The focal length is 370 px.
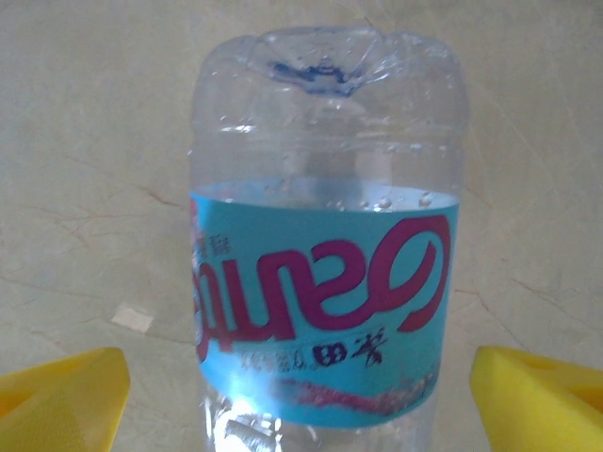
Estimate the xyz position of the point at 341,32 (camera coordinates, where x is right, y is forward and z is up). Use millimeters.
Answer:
(16, 132, 70)

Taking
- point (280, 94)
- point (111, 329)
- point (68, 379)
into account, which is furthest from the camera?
point (111, 329)

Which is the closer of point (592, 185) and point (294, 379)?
point (294, 379)

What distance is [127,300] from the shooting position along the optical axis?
0.465ft

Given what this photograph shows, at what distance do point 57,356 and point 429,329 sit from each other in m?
0.140

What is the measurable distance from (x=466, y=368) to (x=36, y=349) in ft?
0.575

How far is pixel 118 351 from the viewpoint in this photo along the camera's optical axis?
90 mm

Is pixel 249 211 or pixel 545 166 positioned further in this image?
pixel 545 166

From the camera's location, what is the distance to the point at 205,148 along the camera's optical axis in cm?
13.3

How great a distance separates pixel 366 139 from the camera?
0.128 meters

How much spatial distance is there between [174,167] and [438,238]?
97mm

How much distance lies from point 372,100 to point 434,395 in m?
0.125

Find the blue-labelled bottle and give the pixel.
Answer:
(324,282)

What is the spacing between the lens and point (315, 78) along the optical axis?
126 mm

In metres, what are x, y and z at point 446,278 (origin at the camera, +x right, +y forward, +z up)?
(0.034, 0.085, -0.012)

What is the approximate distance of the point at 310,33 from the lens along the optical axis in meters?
0.131

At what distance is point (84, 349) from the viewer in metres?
0.143

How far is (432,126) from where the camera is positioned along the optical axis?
0.139 meters
